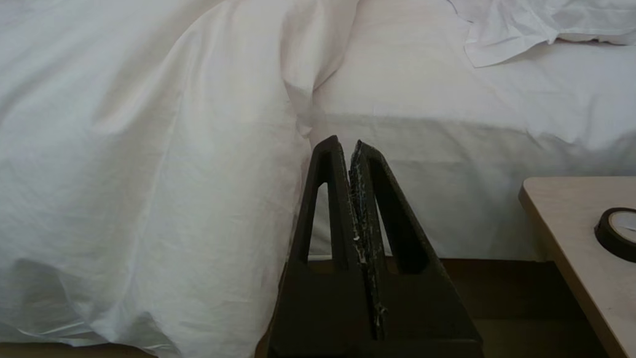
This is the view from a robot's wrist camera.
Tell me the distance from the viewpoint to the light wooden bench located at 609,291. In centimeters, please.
35.9 cm
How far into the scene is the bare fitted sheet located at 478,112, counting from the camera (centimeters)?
48.4 cm
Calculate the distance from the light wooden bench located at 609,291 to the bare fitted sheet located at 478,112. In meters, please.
0.233 m
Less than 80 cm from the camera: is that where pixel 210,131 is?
Yes
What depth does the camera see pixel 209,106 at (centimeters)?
41.4 cm
